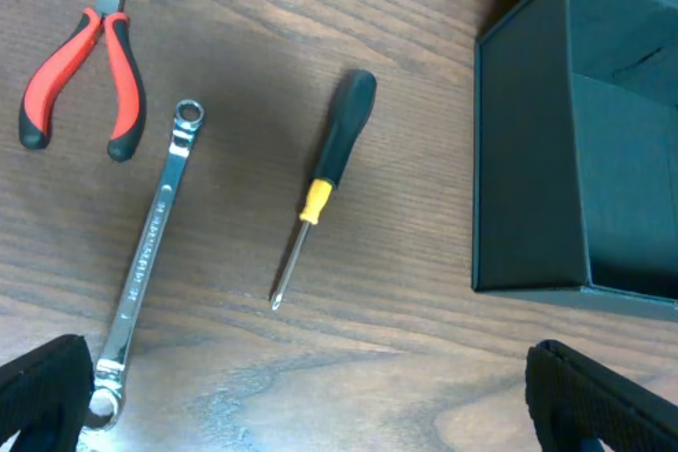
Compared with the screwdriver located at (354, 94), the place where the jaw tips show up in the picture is lower.
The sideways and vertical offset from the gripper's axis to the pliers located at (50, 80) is 13.0 centimeters to the left and 3.1 centimeters up.
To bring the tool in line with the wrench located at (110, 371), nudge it left.
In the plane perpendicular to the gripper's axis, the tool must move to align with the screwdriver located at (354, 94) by 2.6 centimeters to the right and 1.6 centimeters up.
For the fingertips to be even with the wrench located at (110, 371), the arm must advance 7.9 centimeters.
